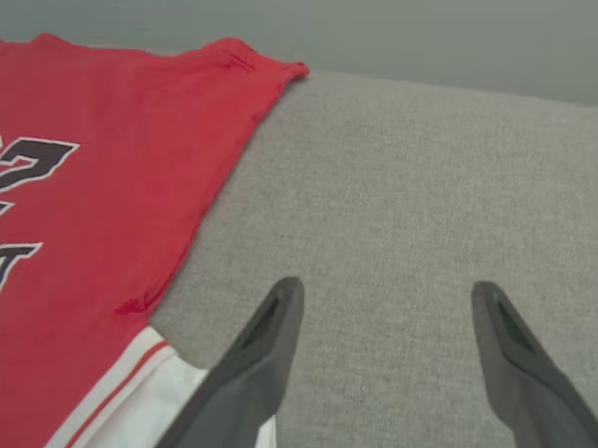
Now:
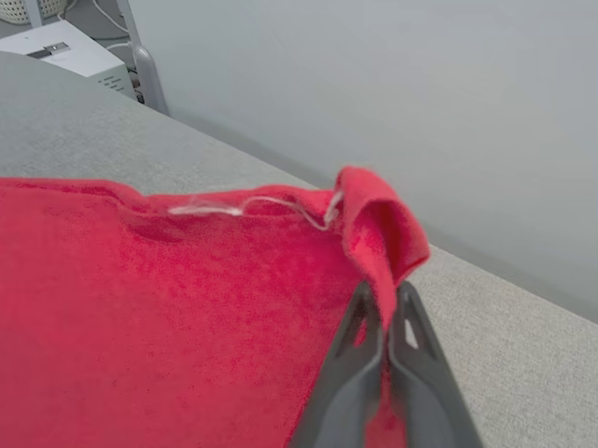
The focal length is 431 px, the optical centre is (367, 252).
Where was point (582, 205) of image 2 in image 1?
[416, 18]
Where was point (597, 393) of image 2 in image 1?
[444, 106]
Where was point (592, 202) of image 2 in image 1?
[422, 11]
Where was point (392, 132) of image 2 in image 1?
[230, 9]
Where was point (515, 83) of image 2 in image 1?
out of view
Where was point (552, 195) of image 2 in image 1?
[388, 18]
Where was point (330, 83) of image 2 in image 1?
out of view
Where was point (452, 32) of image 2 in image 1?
out of view
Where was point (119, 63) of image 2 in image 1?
out of view
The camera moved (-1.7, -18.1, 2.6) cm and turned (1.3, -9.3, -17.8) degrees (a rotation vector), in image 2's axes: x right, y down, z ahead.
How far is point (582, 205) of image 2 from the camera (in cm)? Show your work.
Match in image 1: (416, 18)
Lens distortion: small
With the camera's turn undone = (416, 18) rotated by (-1.3, 9.3, 17.8) degrees = (558, 58)
Shift in y = 58 - 205 = -147 px
Pixels from centre = 58 - 252 = -194 px
Depth = (focal length * move down - pixels from centre * move ahead) / shift = (431 * (-18.1) - (-194) * 2.6) / (-147) = (-7801.1 - (-504.4)) / (-147) = -7296.7 / (-147) = 49.6 cm
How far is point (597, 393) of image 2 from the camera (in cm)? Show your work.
Match in image 1: (444, 106)
Lens distortion: small
With the camera's turn undone = (444, 106) rotated by (-1.3, 9.3, 17.8) degrees = (559, 152)
Shift in y = 152 - 393 = -241 px
Pixels from centre = 152 - 252 = -100 px
Depth = (focal length * move down - pixels from centre * move ahead) / shift = (431 * (-18.1) - (-100) * 2.6) / (-241) = (-7801.1 - (-260)) / (-241) = -7541.1 / (-241) = 31.3 cm
